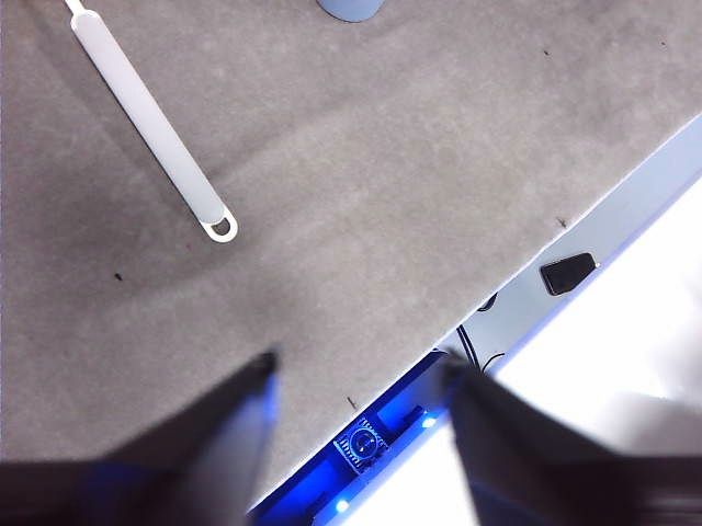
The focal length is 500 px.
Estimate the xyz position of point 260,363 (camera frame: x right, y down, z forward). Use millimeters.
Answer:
(-23, 24, 118)

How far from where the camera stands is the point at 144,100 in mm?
305

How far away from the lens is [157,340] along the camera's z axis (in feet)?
0.945

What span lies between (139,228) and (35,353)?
88mm

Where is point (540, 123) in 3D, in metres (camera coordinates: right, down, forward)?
(0.151, -0.118, 0.418)

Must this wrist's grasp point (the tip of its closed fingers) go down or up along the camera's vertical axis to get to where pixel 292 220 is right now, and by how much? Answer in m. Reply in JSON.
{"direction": "up", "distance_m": 0.056}

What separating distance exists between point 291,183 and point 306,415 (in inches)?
6.00

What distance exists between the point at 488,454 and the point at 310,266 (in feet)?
0.784

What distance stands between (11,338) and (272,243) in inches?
5.94

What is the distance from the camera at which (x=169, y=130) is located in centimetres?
30.7

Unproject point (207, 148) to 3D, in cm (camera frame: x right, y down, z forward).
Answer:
(-10.0, -7.6, 33.0)

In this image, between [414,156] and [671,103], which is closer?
[414,156]

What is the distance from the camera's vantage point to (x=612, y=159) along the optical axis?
1.410 feet

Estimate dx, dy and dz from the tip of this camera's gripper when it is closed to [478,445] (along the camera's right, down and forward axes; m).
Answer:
(0.024, 0.010, -0.031)

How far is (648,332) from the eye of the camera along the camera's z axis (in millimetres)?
399

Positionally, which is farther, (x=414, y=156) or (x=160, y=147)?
(x=414, y=156)

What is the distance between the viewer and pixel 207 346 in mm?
295

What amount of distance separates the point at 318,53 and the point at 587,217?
0.257 meters

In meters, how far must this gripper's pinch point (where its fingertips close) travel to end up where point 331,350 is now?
0.185

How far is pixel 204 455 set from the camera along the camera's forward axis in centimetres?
8.4

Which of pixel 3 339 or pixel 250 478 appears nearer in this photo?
pixel 250 478

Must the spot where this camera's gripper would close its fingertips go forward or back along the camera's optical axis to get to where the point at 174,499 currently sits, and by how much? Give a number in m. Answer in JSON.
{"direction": "back", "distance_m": 0.058}

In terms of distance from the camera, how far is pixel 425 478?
31.3 cm

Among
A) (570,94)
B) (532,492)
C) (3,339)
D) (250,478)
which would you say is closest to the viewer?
(532,492)

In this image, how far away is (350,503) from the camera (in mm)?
300

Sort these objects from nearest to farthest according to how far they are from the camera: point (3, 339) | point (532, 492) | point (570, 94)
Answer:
point (532, 492)
point (3, 339)
point (570, 94)
